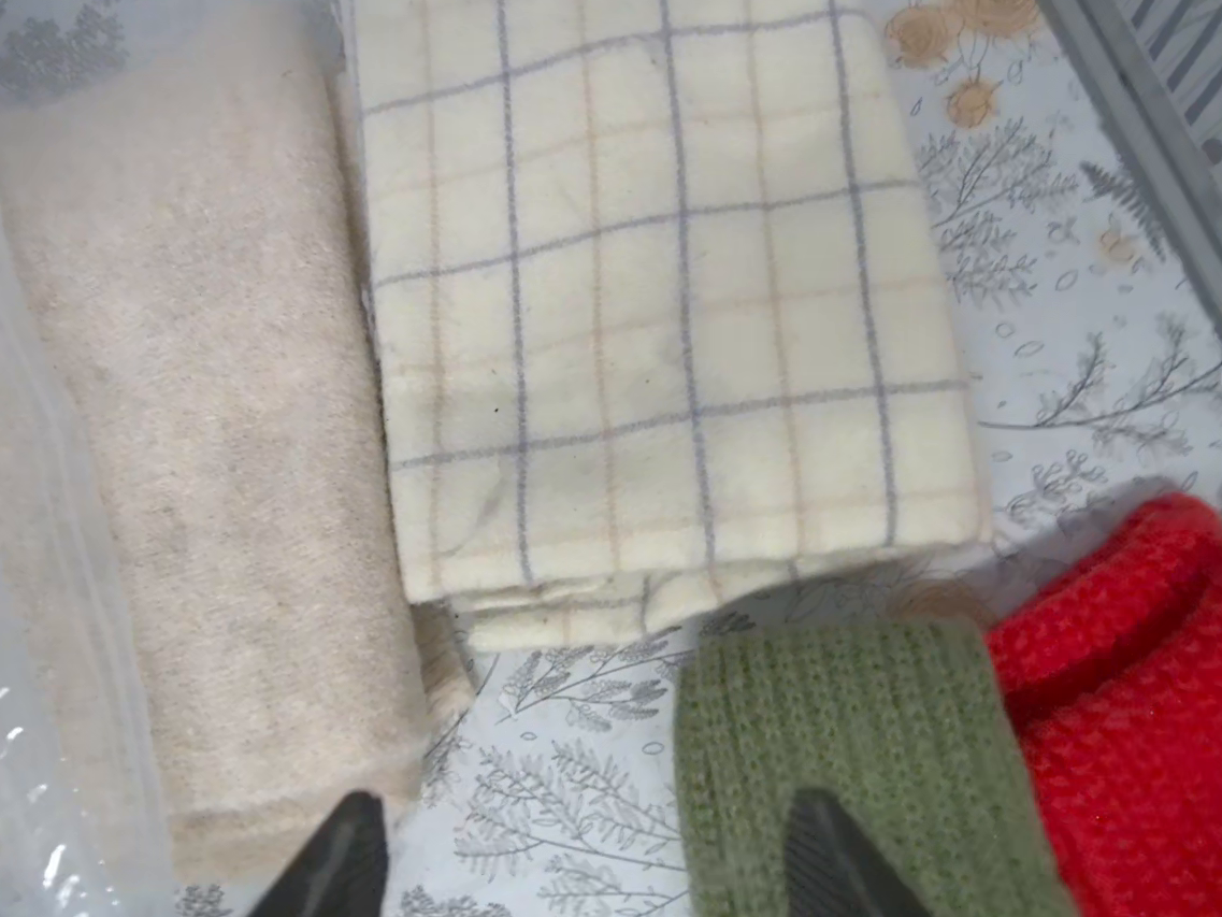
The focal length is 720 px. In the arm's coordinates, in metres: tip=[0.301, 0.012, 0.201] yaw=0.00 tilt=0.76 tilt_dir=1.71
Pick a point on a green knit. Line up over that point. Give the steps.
Green knit: pixel (824, 712)
Spot straight below the gripper: (652, 715)
Gap right in the picture ≈ 0.055 m
Gap up in the picture ≈ 0.006 m
Picture right, in the arm's axes = (cos(yaw), sin(yaw)) = (cos(0.00), sin(0.00)) = (1.000, 0.000)
Picture up, in the arm's axes = (-sin(yaw), cos(yaw)) = (0.000, 1.000)
Move = gap right · picture right + gap up · picture up = 0.055 · (1.000, 0.000) + 0.006 · (0.000, 1.000) = (0.055, 0.006) m
New position = tip + move = (0.301, 0.012) + (0.055, 0.006) = (0.356, 0.018) m
Length of the move = √(0.055² + 0.006²) = 0.055 m
Already lined up (within 0.02 m)? 0.055 ≥ 0.02, so no
